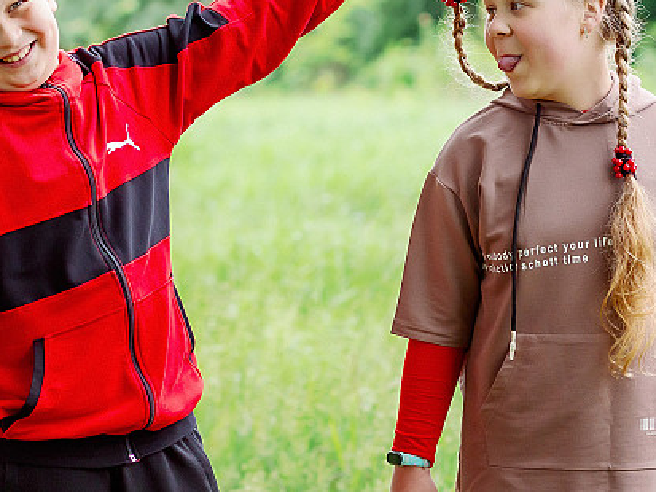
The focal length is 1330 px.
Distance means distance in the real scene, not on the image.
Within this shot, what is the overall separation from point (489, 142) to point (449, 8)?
290 mm

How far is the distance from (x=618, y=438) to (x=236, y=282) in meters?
3.13

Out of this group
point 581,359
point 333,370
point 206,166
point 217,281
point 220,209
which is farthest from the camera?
point 206,166

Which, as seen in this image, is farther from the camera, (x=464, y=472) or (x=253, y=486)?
(x=253, y=486)

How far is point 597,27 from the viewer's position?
2005 millimetres

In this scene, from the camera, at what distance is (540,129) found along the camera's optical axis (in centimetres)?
199

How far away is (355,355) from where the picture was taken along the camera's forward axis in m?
4.01

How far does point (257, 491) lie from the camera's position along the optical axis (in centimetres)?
310

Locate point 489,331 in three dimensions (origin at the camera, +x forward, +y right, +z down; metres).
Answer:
(1.99, 0.24, 0.13)

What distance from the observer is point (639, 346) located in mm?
1894

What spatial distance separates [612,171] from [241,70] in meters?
0.65

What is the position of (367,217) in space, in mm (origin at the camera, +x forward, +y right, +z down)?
(6187, 183, -134)

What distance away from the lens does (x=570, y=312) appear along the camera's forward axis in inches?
76.5

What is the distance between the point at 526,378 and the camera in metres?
1.95

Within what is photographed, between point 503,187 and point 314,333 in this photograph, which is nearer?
point 503,187

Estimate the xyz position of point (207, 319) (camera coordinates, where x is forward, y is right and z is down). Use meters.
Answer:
(4.41, -0.40, 0.24)

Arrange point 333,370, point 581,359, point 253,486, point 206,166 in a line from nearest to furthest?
point 581,359 → point 253,486 → point 333,370 → point 206,166

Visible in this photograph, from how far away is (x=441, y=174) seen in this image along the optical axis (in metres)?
2.00

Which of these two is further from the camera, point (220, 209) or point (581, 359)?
point (220, 209)

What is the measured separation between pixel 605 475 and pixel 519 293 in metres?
0.29

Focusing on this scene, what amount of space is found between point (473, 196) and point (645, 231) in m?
0.27

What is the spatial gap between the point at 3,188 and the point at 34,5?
0.90ft

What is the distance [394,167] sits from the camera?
22.9ft
